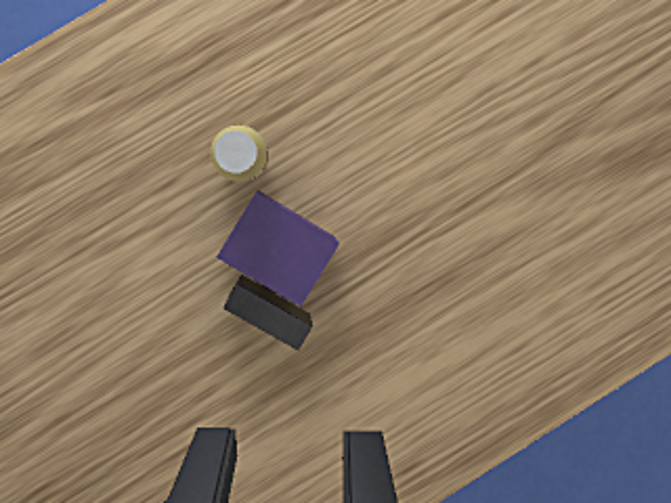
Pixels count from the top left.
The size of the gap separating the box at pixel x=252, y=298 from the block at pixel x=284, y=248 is 1.1 centimetres.
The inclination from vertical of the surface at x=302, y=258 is 90°.
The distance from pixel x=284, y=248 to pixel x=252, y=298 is 5.2 centimetres.
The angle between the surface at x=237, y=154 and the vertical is 90°.
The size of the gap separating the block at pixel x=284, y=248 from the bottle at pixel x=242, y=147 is 1.1 centimetres.
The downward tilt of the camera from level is 80°.
